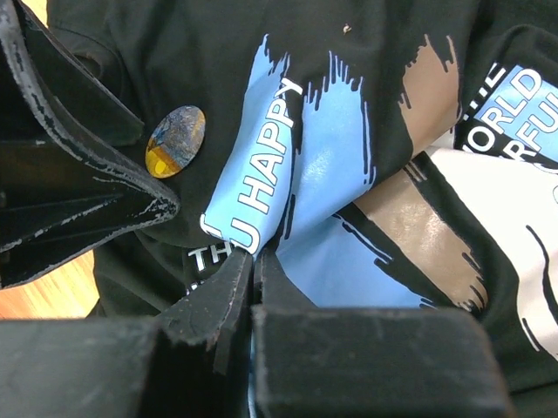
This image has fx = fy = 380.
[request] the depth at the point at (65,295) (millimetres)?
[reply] Its depth is about 241 mm.
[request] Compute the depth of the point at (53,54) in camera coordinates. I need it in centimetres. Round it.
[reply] The depth is 15 cm.
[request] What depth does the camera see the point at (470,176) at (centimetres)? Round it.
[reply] I'd estimate 16 cm.
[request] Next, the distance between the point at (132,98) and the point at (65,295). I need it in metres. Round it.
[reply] Estimated: 0.14 m.
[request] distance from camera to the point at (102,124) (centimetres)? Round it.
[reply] The depth is 18 cm.
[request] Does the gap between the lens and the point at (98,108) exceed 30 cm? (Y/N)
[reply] N
